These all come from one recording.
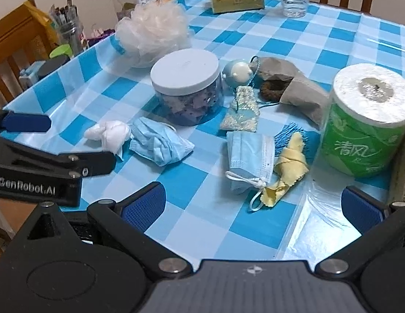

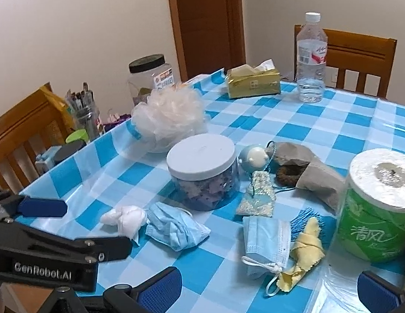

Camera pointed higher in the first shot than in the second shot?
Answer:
no
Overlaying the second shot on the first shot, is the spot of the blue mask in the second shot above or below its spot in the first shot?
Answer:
below
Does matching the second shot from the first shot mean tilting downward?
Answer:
no
